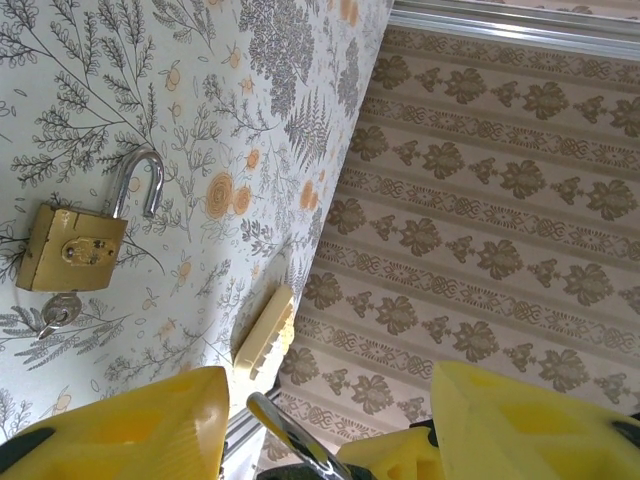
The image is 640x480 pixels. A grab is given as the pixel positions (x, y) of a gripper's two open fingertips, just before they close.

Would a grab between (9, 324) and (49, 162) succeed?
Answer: Yes

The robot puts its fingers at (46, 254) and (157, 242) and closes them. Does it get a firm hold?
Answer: No

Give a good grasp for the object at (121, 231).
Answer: [[52, 305], [88, 187]]

